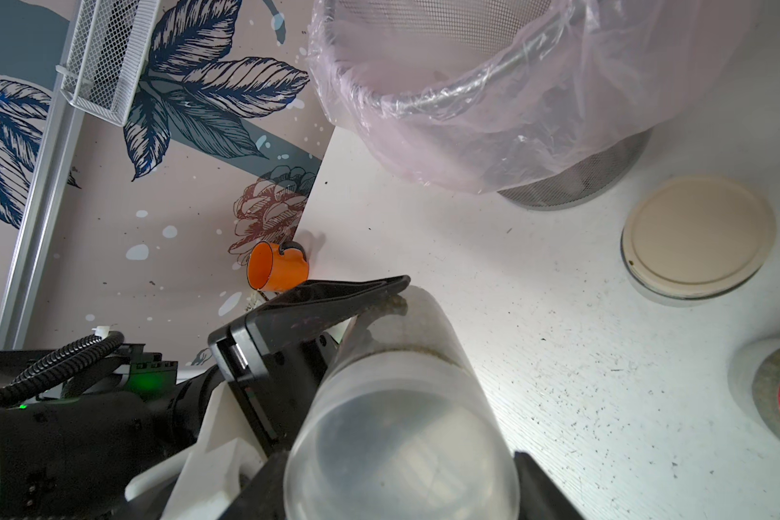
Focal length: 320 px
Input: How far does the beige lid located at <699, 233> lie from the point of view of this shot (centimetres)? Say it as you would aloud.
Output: Twenty-two centimetres.
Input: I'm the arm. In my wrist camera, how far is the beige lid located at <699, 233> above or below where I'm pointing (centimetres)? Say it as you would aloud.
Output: Two centimetres up.
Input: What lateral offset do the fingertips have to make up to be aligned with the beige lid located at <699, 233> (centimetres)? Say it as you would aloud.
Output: Twenty-one centimetres to the right.
